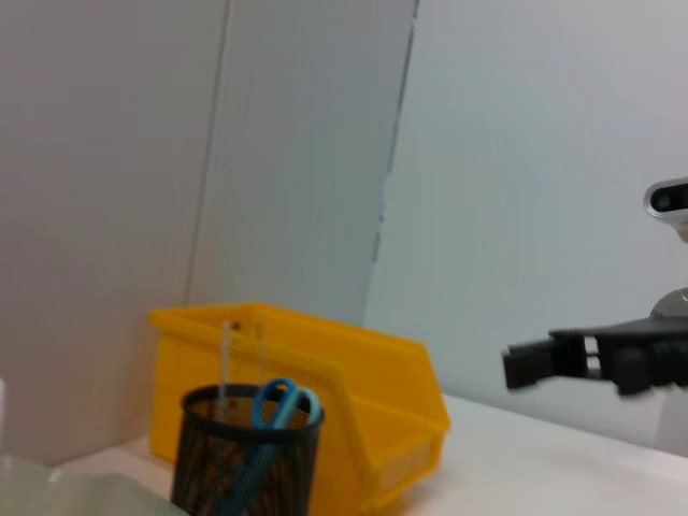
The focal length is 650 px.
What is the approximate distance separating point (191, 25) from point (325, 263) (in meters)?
0.355

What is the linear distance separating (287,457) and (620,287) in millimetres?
588

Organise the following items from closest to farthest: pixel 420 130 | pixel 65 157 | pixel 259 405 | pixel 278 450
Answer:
pixel 278 450
pixel 259 405
pixel 65 157
pixel 420 130

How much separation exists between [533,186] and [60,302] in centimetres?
59.7

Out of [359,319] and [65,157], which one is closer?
[65,157]

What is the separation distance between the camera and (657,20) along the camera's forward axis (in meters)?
0.780

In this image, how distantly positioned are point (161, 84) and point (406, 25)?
1.572 feet

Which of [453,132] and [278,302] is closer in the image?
[278,302]

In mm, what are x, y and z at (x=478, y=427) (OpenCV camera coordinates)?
(163, 192, 757)

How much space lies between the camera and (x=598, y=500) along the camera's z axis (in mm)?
594

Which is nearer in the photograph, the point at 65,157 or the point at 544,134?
the point at 65,157

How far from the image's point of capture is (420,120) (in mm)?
913

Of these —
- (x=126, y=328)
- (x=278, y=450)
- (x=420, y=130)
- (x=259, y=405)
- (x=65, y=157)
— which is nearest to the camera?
(x=278, y=450)

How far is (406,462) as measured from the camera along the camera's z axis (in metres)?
0.483

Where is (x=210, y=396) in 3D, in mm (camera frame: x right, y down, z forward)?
(-77, 83, 401)

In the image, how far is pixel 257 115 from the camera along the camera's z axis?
641 mm

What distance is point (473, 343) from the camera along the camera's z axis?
0.885 metres

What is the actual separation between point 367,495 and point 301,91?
1.416ft

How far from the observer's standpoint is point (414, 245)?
3.018 ft

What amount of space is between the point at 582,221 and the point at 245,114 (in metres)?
0.447

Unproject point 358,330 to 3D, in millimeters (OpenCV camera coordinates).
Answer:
(19, 62, 579)

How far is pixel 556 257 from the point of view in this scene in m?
0.833

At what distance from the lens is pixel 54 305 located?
1.545 ft
